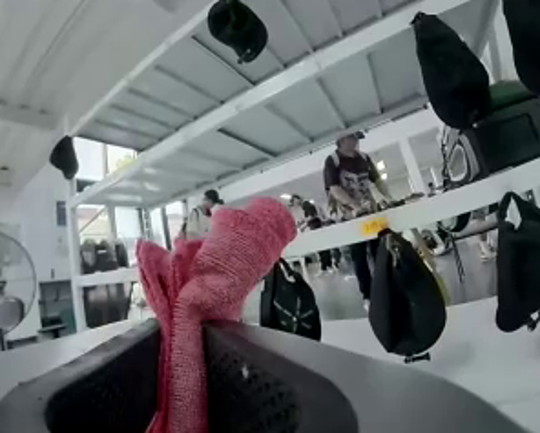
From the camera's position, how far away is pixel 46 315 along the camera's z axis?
304.3 cm

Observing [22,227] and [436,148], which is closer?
[22,227]

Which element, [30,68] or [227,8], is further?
[30,68]

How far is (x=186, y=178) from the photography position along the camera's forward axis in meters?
1.353

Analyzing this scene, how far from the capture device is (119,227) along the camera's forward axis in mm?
4635

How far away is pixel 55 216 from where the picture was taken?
142.93 inches

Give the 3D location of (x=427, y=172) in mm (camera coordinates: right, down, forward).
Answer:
(3115, -776, 5354)

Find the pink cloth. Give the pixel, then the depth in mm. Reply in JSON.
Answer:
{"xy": [205, 267], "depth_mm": 104}

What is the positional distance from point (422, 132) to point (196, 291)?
242.36 inches

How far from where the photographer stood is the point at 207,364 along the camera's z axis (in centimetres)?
9.6

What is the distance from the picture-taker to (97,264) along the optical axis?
404.6 cm

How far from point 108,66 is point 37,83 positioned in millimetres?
753

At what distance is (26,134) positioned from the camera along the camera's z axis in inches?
94.75

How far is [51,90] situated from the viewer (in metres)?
1.958

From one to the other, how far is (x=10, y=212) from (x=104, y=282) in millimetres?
3656

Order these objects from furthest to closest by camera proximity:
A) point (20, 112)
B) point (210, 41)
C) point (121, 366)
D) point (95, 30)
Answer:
point (20, 112)
point (95, 30)
point (210, 41)
point (121, 366)

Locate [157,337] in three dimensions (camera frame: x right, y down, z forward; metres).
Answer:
(-0.038, 0.045, 0.092)

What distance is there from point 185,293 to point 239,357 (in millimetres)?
31
